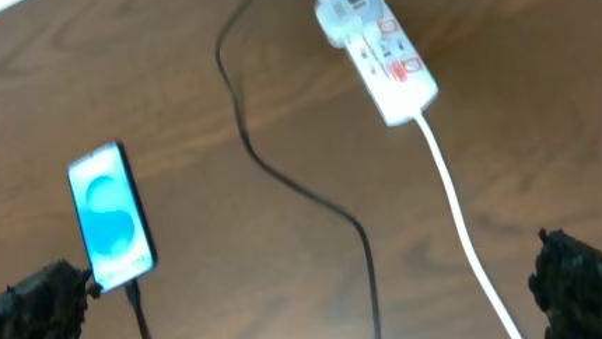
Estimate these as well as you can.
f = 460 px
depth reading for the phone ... 51.0 cm.
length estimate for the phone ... 15.9 cm.
